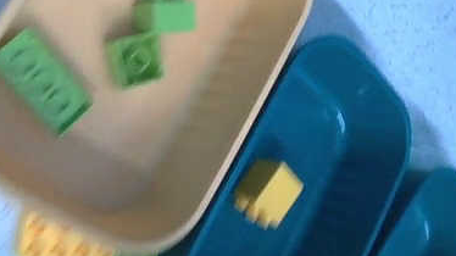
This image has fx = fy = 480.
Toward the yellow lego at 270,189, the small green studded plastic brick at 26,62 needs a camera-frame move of 6.5 in to the right, 3.5 in down and 3.2 in forward.
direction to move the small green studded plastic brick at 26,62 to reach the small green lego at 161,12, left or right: right
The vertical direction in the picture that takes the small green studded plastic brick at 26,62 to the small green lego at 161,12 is up.
